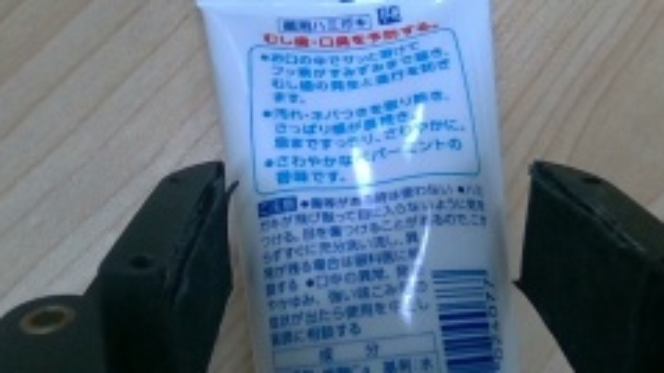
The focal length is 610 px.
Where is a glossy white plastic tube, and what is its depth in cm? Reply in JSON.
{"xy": [351, 45], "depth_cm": 11.8}
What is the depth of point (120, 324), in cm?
6.8
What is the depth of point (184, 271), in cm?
7.3
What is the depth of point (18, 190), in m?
0.125
